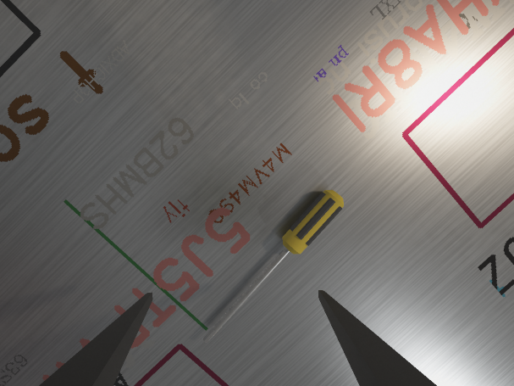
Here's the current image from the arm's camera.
Query: To get the tool pointing straight at the screwdriver, which way do I go and by how much? No need to be exact. Reply in plain English.
Result: Shift it 3 centimetres to the right and 1 centimetre up.
Query: would 7 centimetres of forward travel leave the gripper short of the screwdriver
Result: No.
Query: Could you tell me the side and height adjustment to line the gripper up with pixel (256, 56)? No need to be exact. Reply in plain English.
Result: Shift 1 centimetre to the right and 12 centimetres up.
Query: Estimate how far from the lens pixel (24, 55) is. No need to be exact. Reply in plain English.
Result: Pixel (24, 55) sits about 16 centimetres away.
